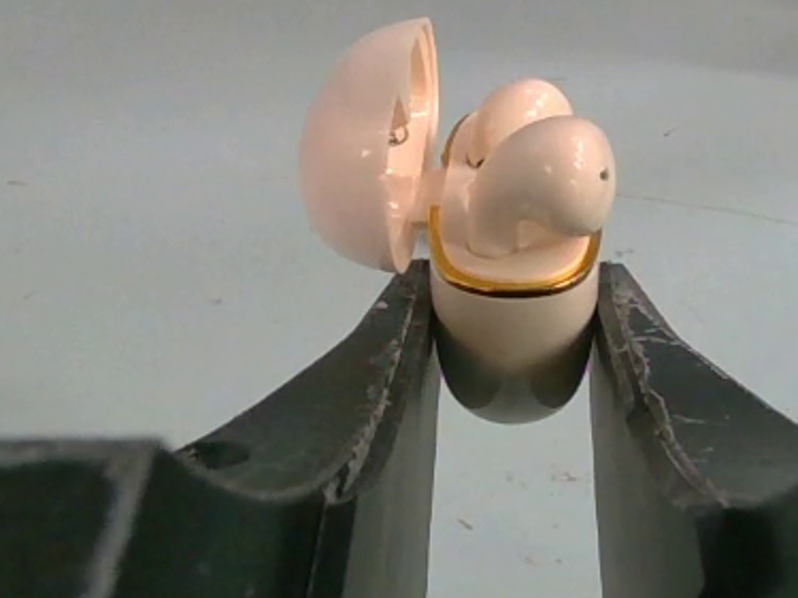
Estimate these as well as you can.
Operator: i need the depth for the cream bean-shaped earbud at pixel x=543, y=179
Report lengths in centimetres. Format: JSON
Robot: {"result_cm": 11.1}
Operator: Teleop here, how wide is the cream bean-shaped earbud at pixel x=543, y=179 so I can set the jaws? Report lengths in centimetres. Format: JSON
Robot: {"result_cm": 1.3}
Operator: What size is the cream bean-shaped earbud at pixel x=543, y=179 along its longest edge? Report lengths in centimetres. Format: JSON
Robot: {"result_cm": 1.9}
